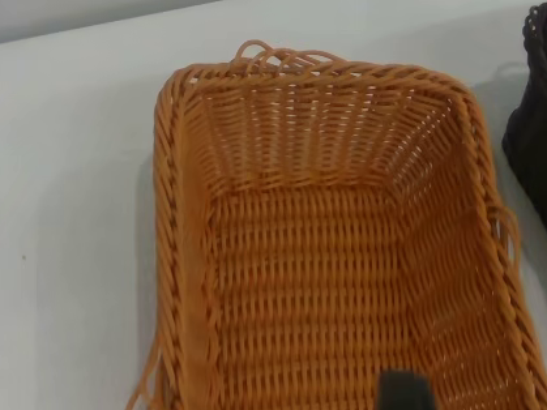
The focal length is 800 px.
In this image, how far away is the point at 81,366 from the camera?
0.448 m

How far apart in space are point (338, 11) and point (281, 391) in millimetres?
299

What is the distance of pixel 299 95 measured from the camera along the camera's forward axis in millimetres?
470

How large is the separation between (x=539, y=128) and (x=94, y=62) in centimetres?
29.6

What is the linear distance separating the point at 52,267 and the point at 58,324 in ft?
0.120

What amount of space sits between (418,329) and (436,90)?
142 millimetres

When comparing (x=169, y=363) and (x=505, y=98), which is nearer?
(x=169, y=363)

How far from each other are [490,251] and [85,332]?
0.231 m

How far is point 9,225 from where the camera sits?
0.484 meters

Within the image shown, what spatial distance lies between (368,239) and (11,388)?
228 mm

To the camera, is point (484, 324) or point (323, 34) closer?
point (484, 324)

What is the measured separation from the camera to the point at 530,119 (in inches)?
20.05

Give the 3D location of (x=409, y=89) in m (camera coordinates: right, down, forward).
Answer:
(0.079, -0.067, 0.466)

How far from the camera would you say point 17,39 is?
588mm

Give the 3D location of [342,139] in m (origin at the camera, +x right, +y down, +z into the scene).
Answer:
(0.043, -0.041, 0.500)

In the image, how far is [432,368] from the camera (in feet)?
1.517

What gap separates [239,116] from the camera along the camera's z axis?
47.7 cm

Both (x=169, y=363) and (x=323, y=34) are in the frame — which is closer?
(x=169, y=363)

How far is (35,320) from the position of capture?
0.457 meters

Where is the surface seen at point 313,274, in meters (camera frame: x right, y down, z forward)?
(0.025, 0.043, 0.487)

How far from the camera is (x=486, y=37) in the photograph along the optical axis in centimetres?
61.5
